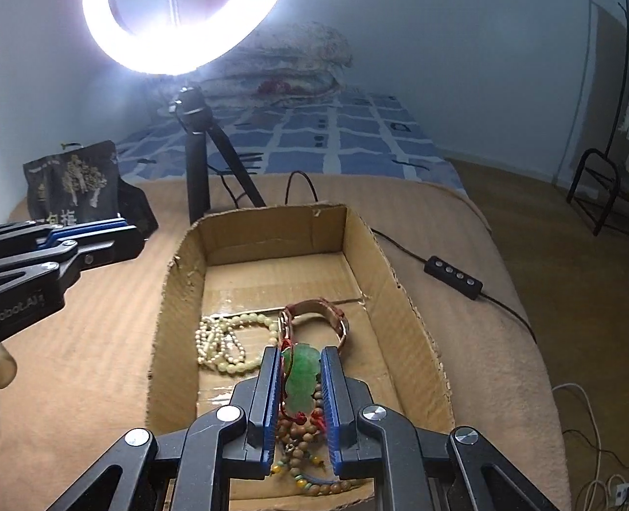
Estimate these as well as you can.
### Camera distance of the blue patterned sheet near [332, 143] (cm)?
67.1 cm from the camera.

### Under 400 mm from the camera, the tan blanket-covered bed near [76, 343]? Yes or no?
yes

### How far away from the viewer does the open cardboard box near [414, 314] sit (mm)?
I'd estimate 198 mm.

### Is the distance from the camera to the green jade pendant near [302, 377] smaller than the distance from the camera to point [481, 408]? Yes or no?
yes

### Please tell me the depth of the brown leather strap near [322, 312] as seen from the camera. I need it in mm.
That's 258 mm.

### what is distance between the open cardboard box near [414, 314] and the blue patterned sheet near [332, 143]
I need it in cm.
approx 56.2 cm

